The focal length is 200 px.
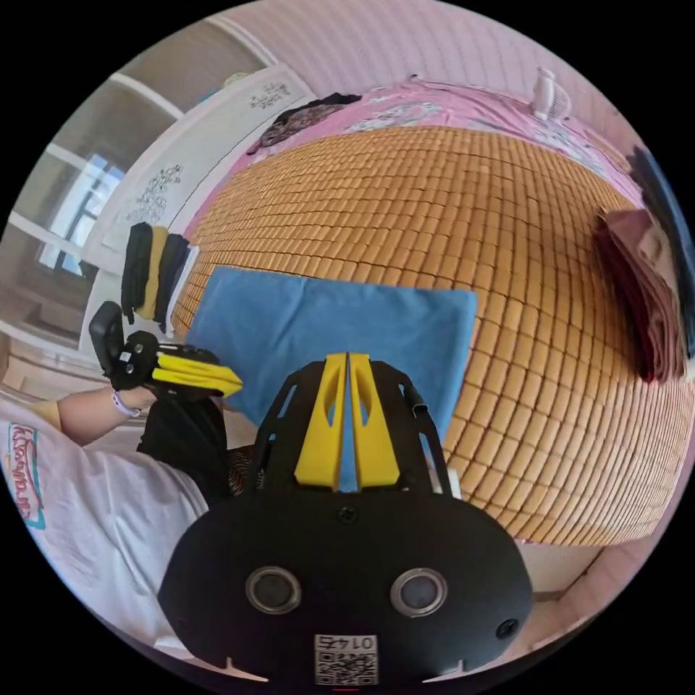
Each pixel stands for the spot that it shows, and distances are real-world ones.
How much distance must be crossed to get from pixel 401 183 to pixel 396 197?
0.044 metres

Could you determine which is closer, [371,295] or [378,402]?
[378,402]

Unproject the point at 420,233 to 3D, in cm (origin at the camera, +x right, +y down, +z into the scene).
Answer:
(10.2, -17.5, 25.1)

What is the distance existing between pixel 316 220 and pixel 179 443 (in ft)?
1.676

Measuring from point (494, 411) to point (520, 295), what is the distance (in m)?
0.138

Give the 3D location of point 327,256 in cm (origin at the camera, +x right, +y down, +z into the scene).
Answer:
(-3.6, -16.1, 30.8)

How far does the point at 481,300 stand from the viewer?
0.659 ft

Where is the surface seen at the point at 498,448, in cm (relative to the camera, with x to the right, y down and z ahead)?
(15.4, 9.6, 16.4)

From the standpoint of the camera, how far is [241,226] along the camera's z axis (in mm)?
468

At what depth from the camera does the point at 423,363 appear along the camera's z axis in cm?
20.9

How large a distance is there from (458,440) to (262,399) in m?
0.263

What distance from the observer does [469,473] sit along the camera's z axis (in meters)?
0.171

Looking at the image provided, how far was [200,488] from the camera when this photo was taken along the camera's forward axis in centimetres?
25.4

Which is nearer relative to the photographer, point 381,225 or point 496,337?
point 496,337

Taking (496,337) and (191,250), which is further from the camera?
(191,250)

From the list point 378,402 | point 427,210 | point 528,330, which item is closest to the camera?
point 378,402

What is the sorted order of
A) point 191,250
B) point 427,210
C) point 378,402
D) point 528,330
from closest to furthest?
point 378,402, point 528,330, point 427,210, point 191,250

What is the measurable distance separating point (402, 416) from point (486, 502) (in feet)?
0.655

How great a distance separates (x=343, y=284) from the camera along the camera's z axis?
0.269 meters

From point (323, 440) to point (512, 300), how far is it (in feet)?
0.811

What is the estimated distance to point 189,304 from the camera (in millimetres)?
493

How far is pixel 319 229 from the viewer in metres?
0.336

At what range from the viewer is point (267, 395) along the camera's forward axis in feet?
0.909
